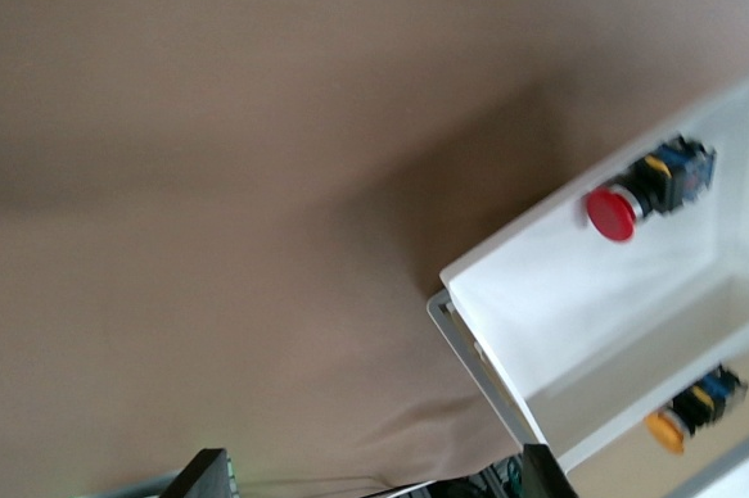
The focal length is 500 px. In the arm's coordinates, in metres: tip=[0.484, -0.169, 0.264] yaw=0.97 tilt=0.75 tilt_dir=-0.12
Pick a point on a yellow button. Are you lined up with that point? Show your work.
Yellow button: at (694, 407)
Where the gripper would land if lowered straight down: (237, 122)
Gap right in the picture ≈ 0.274 m
Gap up in the picture ≈ -0.198 m
Picture right, in the arm's axes = (cos(yaw), sin(yaw)) = (cos(0.97), sin(0.97)) = (0.565, 0.825)
Picture up, in the arm's axes = (-sin(yaw), cos(yaw)) = (-0.825, 0.565)
Move = gap right × picture right + gap up × picture up = 0.274 × (0.565, 0.825) + (-0.198) × (-0.825, 0.565) = (0.318, 0.114) m
Target = tip + move = (0.484, -0.169) + (0.318, 0.114) = (0.802, -0.055) m
Length of the move = √(0.318² + 0.114²) = 0.338 m
Lined up (within 0.02 m)? 0.338 ≥ 0.02, so no
